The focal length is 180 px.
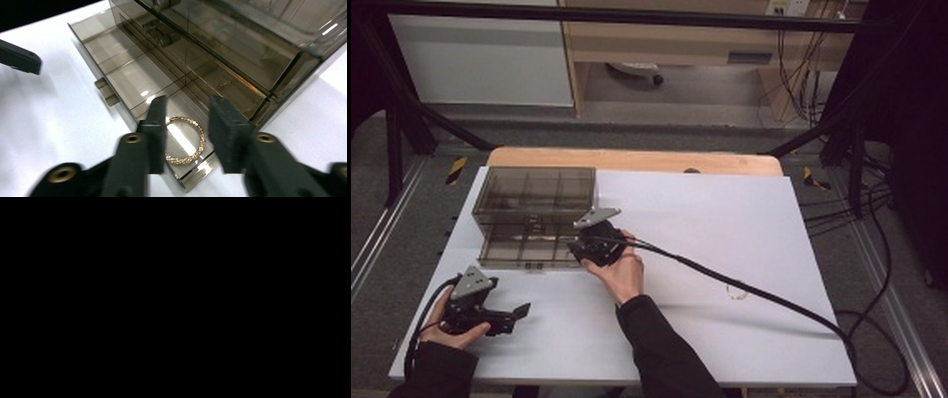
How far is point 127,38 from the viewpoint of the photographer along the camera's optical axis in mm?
245

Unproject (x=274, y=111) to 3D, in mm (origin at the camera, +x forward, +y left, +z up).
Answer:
(101, -58, -7)

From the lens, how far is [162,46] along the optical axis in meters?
0.16

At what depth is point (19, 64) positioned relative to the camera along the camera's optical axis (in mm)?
173

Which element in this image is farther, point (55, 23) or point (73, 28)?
point (55, 23)

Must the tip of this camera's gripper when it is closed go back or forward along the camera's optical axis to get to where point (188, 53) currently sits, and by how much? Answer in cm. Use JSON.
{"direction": "forward", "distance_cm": 3.5}

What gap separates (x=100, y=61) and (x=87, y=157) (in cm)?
11.9

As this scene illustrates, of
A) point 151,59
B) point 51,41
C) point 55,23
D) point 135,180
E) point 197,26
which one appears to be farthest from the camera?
point 55,23

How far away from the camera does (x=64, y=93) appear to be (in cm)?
19.5

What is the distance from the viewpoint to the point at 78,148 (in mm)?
158

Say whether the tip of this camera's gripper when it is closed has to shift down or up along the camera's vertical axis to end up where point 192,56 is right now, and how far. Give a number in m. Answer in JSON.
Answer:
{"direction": "up", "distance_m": 0.040}

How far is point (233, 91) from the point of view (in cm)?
12.4

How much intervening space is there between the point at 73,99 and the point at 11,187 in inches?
3.42

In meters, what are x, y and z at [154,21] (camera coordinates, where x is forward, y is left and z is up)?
(0.165, 0.018, 0.071)

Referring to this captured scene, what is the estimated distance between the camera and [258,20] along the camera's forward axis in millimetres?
85

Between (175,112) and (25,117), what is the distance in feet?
0.49

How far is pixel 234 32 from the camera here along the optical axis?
0.323 ft

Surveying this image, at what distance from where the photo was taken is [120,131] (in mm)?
167

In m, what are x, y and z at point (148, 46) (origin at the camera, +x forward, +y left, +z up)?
(0.216, 0.030, 0.063)

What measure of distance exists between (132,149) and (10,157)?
16.2cm

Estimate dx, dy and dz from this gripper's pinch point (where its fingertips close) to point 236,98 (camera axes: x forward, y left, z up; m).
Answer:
(0.012, -0.036, 0.007)

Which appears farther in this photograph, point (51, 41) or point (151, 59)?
point (51, 41)

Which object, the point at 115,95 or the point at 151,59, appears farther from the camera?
the point at 151,59

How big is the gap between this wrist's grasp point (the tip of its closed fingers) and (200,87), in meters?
0.05

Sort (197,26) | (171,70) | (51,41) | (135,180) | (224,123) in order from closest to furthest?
(135,180) → (224,123) → (197,26) → (171,70) → (51,41)

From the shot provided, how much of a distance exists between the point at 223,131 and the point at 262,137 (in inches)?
0.59
